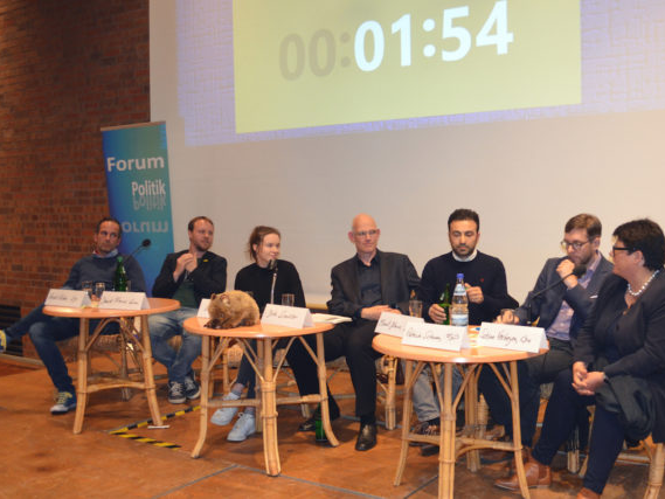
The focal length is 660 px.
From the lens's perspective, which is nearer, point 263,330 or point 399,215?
point 263,330

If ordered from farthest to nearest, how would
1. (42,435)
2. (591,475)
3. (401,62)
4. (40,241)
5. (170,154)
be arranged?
(40,241)
(170,154)
(401,62)
(42,435)
(591,475)

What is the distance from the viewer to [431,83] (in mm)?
4181

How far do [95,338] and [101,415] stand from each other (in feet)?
1.97

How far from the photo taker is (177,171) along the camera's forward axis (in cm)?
557

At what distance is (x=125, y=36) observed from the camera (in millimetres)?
5868

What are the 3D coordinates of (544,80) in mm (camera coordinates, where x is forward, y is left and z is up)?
(3790, -1227, 983)

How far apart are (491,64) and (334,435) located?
2.34 meters

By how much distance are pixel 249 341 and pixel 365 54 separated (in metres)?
2.19

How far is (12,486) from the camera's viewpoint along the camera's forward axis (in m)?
2.88

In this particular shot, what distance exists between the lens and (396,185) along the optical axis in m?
4.42

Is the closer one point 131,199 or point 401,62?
point 401,62

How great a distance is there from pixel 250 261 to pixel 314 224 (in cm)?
70

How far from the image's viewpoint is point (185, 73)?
17.9 feet

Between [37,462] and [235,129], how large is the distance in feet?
9.46

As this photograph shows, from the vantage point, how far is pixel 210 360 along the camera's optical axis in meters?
3.20

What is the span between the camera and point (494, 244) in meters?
4.04

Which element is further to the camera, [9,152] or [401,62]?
[9,152]

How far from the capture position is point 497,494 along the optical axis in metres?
2.66

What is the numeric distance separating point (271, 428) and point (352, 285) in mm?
977

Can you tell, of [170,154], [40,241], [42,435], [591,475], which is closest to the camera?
[591,475]

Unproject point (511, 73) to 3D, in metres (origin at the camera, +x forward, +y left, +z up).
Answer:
(3.88, -1.06, 1.05)

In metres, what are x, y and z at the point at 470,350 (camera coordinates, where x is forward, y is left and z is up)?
(2.45, -0.52, -0.38)
